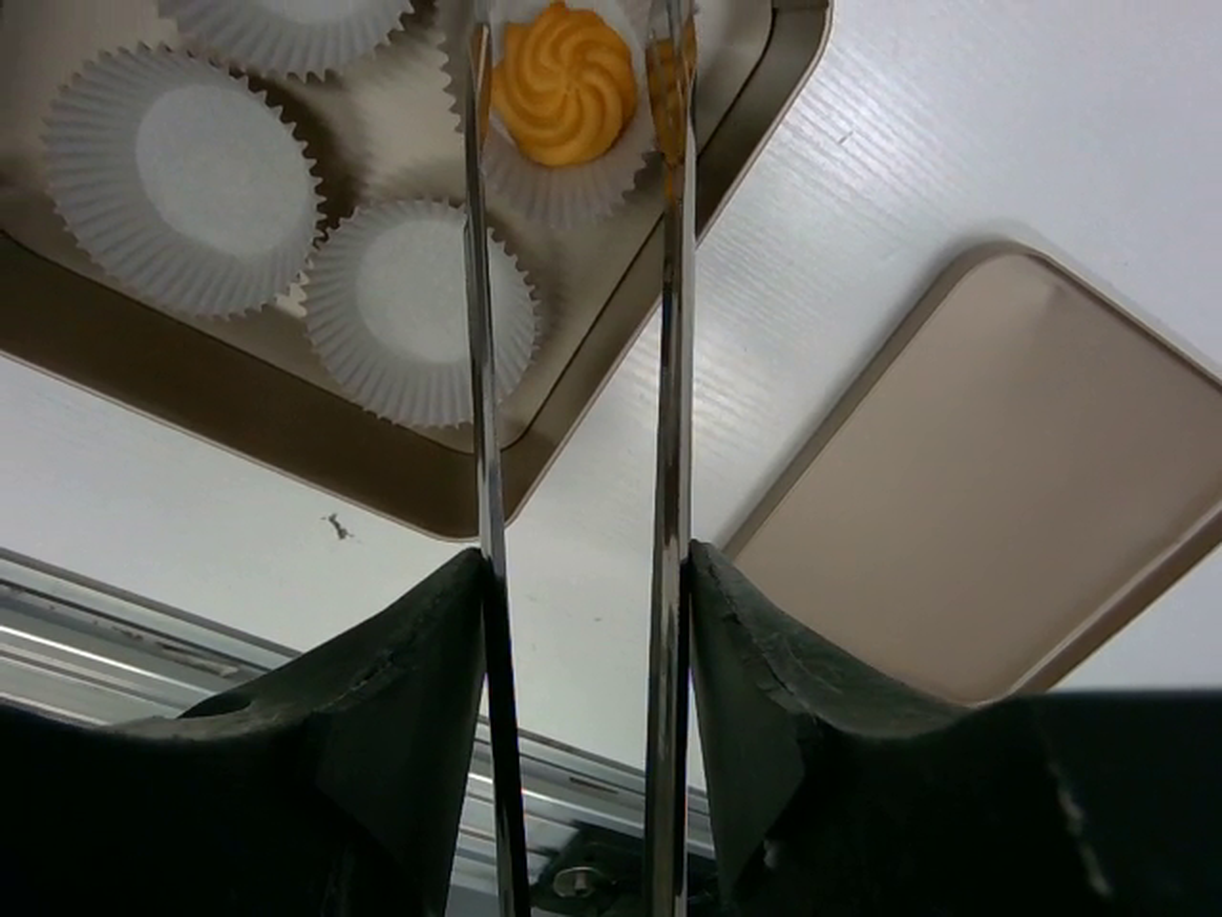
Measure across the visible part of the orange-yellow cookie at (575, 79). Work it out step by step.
Actual span ≈ 4.0 cm
Opposite edges: (501, 117), (629, 53)
Span in the image = √((629 − 501)² + (117 − 53)²) = 143 px
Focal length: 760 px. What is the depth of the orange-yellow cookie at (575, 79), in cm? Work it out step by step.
Depth = focal length × actual span ÷ span in the image = 760 × 4.0 ÷ 143 = 21.3 cm
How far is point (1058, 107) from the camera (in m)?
0.234
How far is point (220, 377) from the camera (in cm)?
23.6
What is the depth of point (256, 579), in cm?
30.8
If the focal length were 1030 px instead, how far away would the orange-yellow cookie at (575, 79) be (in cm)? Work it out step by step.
Depth = focal length × actual span ÷ span in the image = 1030 × 4.0 ÷ 143 = 28.8 cm
